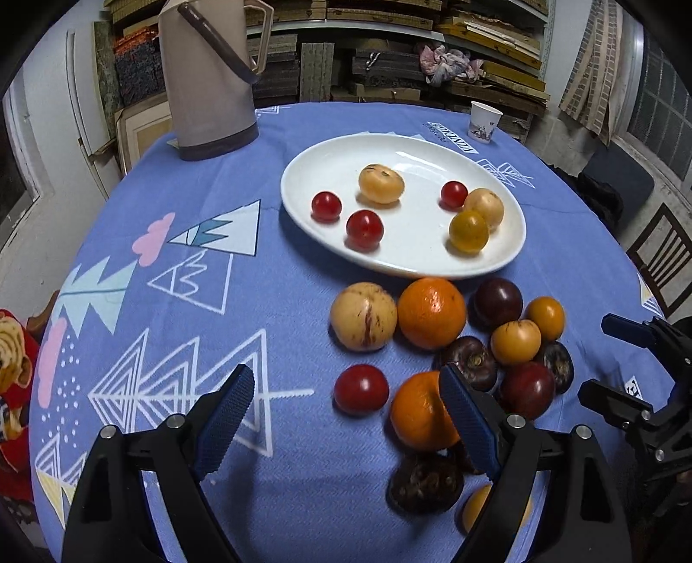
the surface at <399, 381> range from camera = 6.5 in
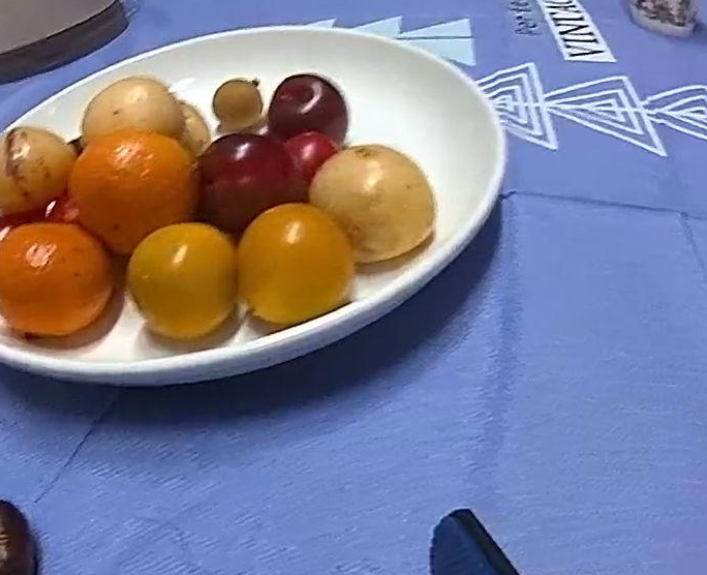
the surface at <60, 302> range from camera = 7.9 in
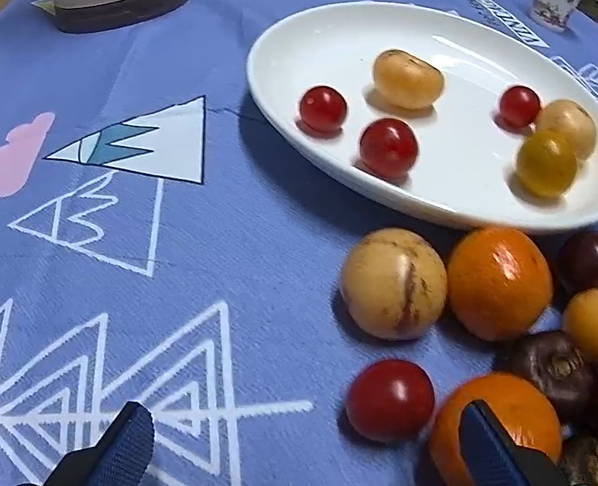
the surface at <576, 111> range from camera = 9.1 in
